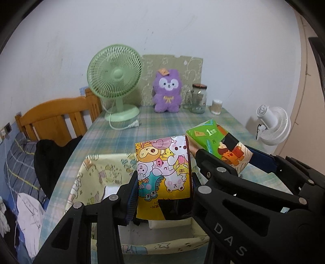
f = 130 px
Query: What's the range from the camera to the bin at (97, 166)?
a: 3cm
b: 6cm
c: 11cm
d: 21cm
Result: d
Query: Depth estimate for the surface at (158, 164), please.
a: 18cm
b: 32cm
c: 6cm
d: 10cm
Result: d
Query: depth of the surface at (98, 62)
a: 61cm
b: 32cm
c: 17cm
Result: b
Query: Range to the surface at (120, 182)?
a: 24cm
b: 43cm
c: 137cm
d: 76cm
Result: a
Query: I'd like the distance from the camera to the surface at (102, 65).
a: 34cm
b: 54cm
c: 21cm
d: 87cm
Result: a
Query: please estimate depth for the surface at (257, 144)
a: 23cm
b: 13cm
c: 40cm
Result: c
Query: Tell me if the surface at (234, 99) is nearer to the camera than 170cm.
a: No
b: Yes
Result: b
